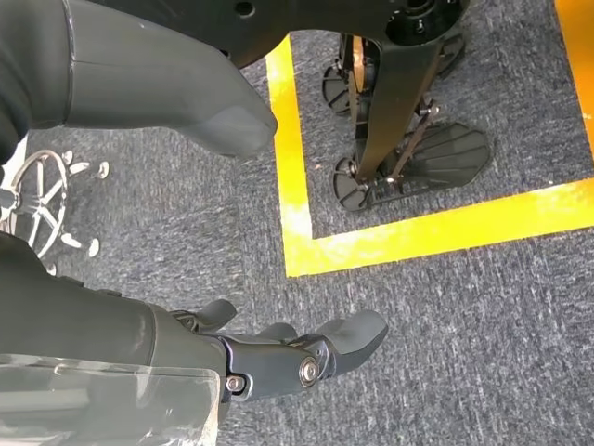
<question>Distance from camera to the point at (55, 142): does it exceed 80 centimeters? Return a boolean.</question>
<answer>true</answer>
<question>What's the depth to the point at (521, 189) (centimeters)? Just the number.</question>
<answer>63.9</answer>
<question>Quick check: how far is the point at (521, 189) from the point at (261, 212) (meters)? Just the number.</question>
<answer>0.504</answer>
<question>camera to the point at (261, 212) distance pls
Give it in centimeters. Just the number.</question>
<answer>90.2</answer>
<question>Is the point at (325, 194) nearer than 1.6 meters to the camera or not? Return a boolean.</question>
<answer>true</answer>
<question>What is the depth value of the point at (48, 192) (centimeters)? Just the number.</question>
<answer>134.8</answer>
